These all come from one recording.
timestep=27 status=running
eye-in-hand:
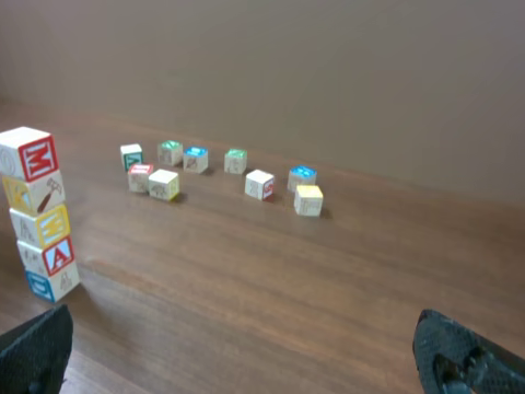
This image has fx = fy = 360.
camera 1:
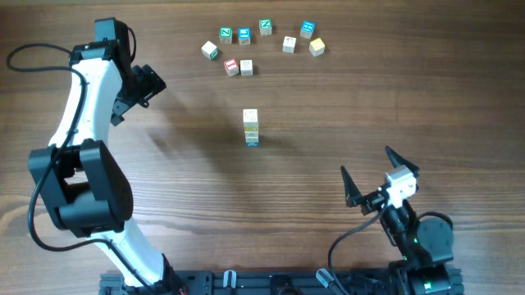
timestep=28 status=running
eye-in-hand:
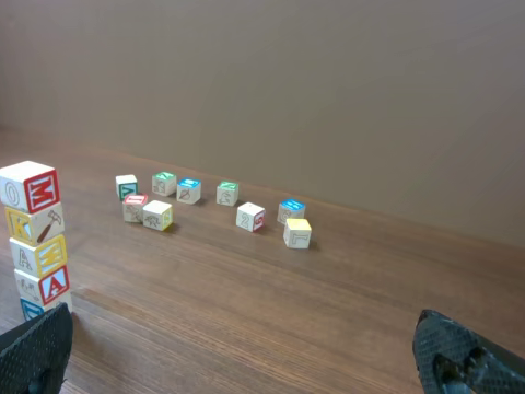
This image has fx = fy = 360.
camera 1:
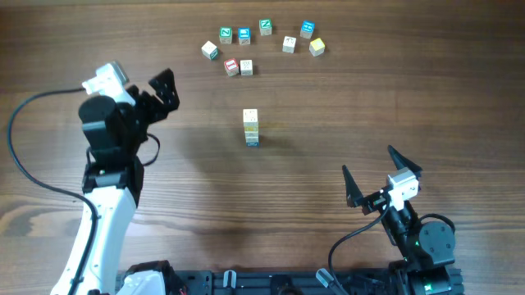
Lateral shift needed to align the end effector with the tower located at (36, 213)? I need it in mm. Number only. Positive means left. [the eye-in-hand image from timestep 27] 162
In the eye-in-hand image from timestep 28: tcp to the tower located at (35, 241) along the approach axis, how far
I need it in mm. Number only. 170
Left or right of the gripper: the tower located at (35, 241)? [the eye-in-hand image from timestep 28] left
